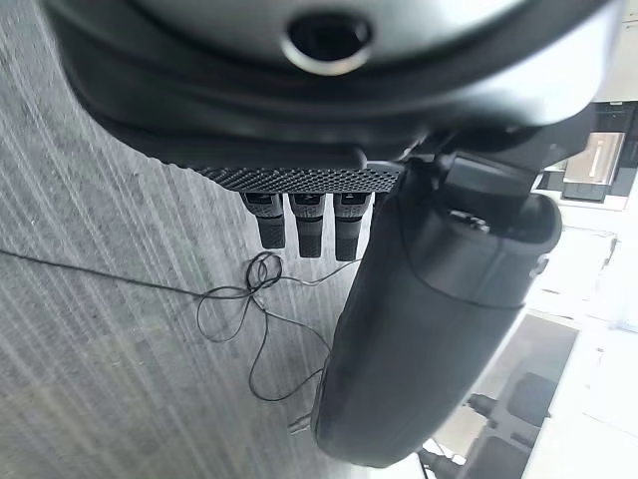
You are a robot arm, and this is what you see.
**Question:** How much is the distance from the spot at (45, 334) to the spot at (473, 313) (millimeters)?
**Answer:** Approximately 776 mm

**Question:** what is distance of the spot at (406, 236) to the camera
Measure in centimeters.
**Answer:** Approximately 5.7 cm

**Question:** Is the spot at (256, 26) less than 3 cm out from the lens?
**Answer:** No

